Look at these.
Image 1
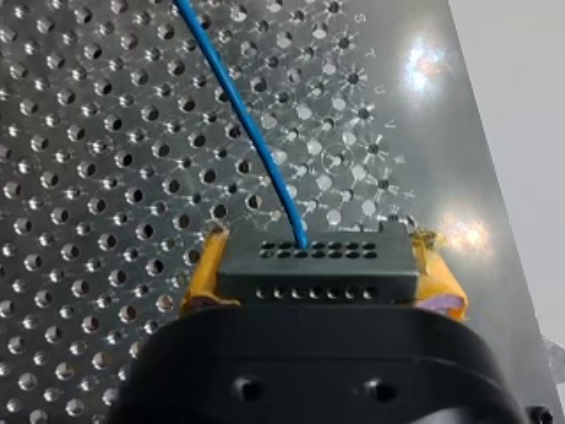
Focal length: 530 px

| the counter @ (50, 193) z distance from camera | 29.9 cm. |
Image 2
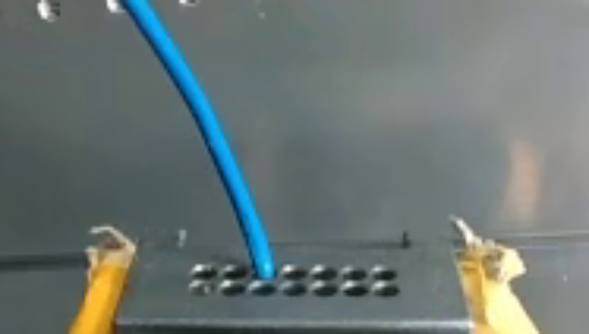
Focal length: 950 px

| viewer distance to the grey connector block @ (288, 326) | 11.2 cm. |
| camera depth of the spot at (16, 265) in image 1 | 29.8 cm. |
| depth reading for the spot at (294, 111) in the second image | 25.1 cm. |
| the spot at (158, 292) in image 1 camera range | 29.9 cm. |
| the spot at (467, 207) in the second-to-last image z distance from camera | 29.7 cm. |
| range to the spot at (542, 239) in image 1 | 30.8 cm. |
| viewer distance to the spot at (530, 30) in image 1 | 30.4 cm. |
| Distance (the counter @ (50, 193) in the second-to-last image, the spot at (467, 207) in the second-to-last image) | 23.0 cm. |
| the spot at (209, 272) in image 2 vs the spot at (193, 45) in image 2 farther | The spot at (193, 45) in image 2. |
